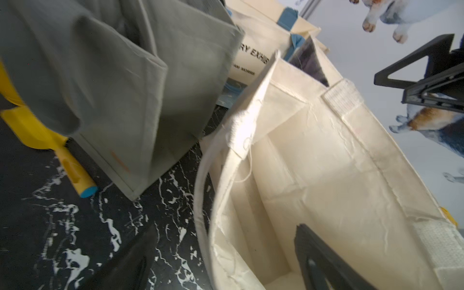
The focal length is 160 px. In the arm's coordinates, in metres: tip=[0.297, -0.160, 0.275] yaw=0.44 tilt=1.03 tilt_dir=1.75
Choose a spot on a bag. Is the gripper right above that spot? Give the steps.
Bag: pixel (326, 163)
Going straight down, the gripper lands at: (173, 236)
Offset right in the picture ≈ 0.196 m
Offset up in the picture ≈ 0.092 m
Picture right, in the arm's axes = (cos(yaw), sin(yaw)) = (cos(0.44), sin(0.44)) = (0.905, 0.426)
Picture up, in the arm's axes = (-sin(yaw), cos(yaw)) = (-0.426, 0.905)
Move = offset right × picture right + offset up × picture up = 0.196 × (0.905, 0.426) + 0.092 × (-0.426, 0.905) = (0.138, 0.167) m
Target = tip + move = (0.297, -0.160) + (0.138, 0.167) = (0.435, 0.007) m
Distance to move = √(0.138² + 0.167²) = 0.217 m
Lined up (within 0.02 m)? 0.217 ≥ 0.02, so no
